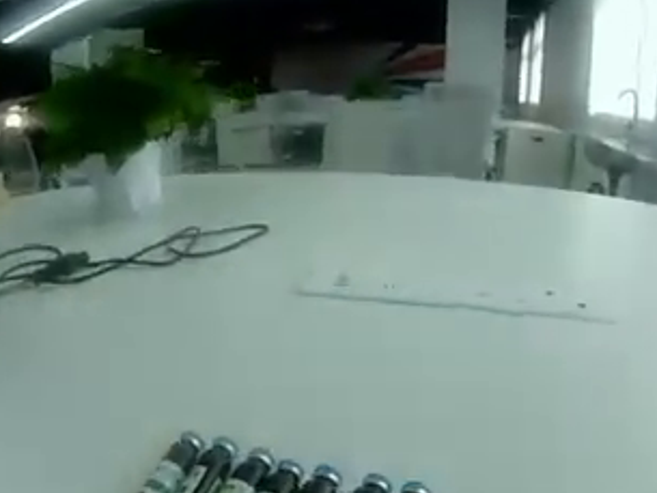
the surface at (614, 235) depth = 573 millimetres
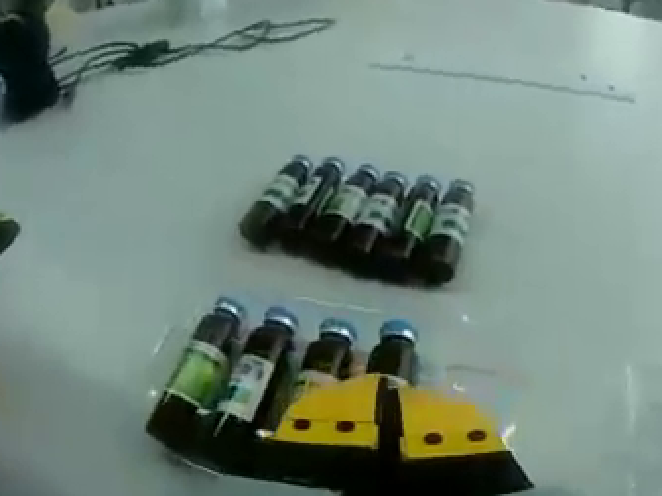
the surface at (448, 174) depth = 258 millimetres
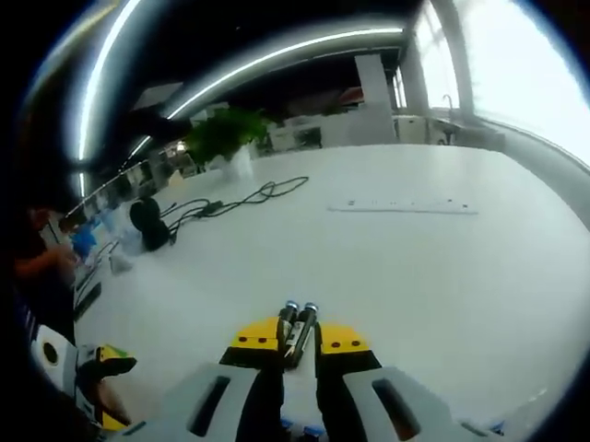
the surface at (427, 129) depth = 1903 millimetres
